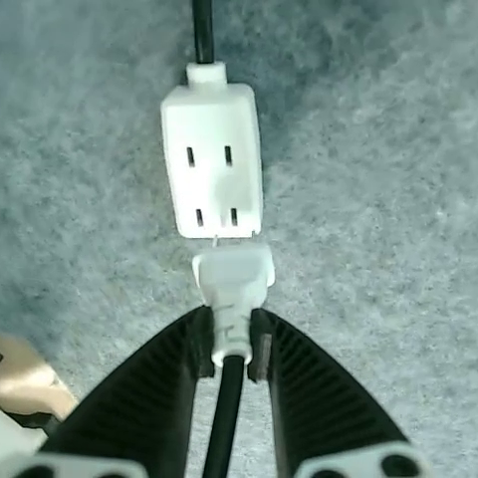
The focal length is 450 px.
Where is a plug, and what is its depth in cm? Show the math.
Position in the image: (208, 115)
Edge pixels: (205, 65), (218, 237)
Span in the image = sqrt((218 - 205)^2 + (237 - 65)^2) = 172 px
Physical span: about 5.5 cm
Distance = focal length * physical span / span in the image = 450 * 5.5 / 172 = 14.4 cm
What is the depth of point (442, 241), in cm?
17.1
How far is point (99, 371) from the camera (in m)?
0.215
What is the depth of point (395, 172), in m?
0.161
